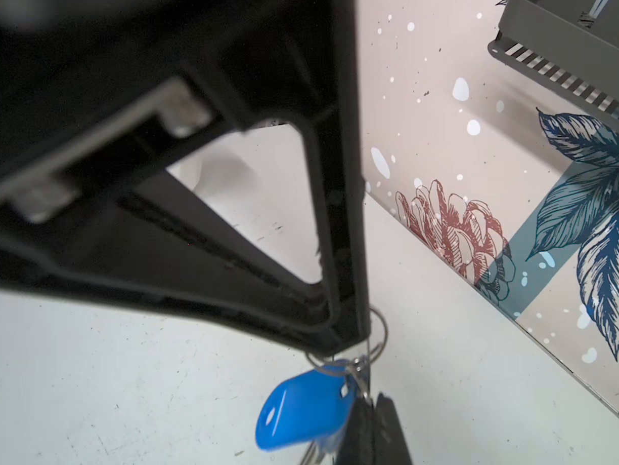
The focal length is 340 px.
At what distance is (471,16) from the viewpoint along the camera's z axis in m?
0.47

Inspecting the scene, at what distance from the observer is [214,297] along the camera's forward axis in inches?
2.83

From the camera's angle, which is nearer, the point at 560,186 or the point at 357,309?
the point at 357,309

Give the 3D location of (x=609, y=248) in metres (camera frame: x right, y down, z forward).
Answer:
(0.440, 0.023, 0.429)

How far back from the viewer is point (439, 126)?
0.56 metres

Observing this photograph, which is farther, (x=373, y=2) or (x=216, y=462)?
(x=373, y=2)

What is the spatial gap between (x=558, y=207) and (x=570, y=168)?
58mm

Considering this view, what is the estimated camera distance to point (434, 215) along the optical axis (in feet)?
2.03

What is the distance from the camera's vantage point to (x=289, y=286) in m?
0.08

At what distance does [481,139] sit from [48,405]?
596 millimetres

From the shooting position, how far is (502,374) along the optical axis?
451mm

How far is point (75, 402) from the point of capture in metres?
0.34

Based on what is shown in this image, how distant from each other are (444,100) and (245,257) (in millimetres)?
566

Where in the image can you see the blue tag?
[304,412]

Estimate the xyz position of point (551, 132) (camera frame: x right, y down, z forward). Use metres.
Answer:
(0.358, -0.138, 0.441)

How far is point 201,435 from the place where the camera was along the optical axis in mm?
338

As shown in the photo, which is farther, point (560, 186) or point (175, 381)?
point (560, 186)

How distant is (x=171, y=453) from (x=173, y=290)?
0.32m
